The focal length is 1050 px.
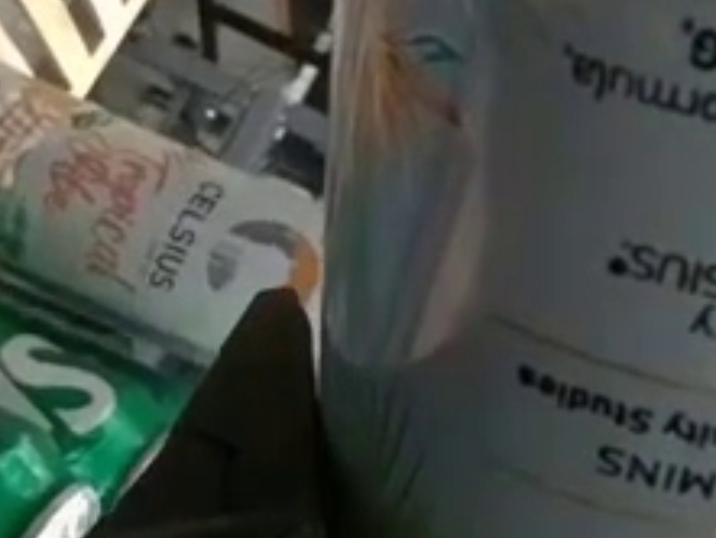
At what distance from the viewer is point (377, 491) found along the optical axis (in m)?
0.079

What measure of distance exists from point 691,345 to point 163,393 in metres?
0.272

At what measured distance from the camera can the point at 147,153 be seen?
331 mm

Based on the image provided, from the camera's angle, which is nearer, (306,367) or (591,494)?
(591,494)

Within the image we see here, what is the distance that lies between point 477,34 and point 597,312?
0.058 feet

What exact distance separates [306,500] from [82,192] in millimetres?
257

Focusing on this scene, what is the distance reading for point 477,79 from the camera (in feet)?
0.200

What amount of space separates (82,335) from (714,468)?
0.285 metres

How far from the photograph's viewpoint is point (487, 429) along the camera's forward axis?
2.71 inches

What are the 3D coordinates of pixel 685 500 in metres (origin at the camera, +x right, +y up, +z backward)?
(0.021, -0.015, -0.065)

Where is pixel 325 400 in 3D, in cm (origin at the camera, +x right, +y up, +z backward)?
(-0.2, -1.0, -8.5)

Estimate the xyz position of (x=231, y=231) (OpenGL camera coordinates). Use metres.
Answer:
(-0.034, 0.011, -0.319)

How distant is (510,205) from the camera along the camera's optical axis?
6.2 cm

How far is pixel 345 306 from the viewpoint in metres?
0.078

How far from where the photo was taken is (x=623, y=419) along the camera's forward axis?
63mm

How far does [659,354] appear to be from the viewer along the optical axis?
6.1cm

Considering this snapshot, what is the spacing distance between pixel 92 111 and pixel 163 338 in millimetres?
74

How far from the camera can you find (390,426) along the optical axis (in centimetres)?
7.6

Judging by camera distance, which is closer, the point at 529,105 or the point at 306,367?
the point at 529,105
